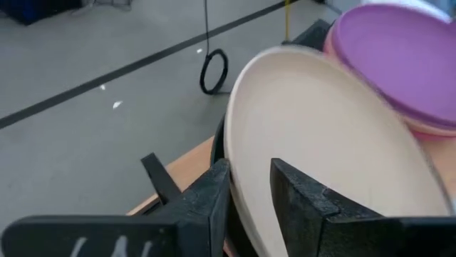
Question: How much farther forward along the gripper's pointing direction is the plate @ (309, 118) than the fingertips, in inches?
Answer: 3.5 in more.

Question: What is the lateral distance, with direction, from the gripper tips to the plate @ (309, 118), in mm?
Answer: I'd say 56 mm to the right.

